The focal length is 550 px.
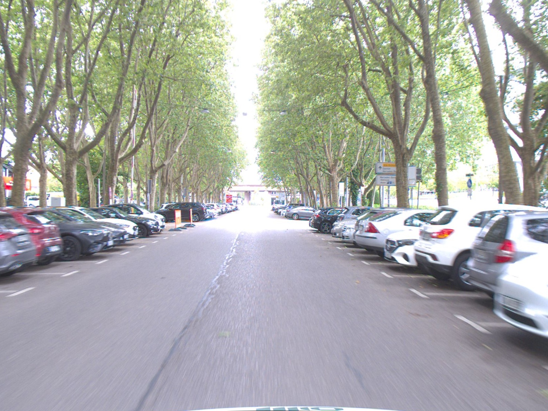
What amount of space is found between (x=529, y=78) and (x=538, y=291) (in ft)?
94.6

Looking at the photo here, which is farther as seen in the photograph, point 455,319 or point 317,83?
point 317,83

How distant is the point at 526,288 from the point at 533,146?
91.4 ft

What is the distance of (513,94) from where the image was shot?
119 ft

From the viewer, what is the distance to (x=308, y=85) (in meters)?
33.3

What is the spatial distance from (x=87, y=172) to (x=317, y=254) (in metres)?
47.1

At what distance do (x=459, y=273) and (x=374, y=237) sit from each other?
5066 mm

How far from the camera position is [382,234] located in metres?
15.5

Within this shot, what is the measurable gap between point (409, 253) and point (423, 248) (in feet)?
5.49

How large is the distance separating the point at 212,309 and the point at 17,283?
516 centimetres

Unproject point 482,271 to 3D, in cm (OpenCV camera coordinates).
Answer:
(334, 101, 891)

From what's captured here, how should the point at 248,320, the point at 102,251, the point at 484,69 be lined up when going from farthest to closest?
the point at 484,69, the point at 102,251, the point at 248,320

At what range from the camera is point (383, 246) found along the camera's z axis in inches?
612

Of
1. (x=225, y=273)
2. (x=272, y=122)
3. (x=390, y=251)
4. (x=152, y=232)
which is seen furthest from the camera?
(x=272, y=122)

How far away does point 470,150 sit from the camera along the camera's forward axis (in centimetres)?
5304

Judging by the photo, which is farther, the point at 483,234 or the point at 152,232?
the point at 152,232

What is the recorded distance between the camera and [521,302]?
6105 mm

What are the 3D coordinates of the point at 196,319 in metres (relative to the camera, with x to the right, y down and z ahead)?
(-1.00, 1.39, 7.11)

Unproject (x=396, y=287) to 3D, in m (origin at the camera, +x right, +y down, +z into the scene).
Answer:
(2.28, 1.45, 10.27)

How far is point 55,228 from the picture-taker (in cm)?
1348

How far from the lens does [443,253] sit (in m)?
10.5

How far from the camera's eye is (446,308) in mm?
8256

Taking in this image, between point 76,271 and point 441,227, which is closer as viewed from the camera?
point 441,227
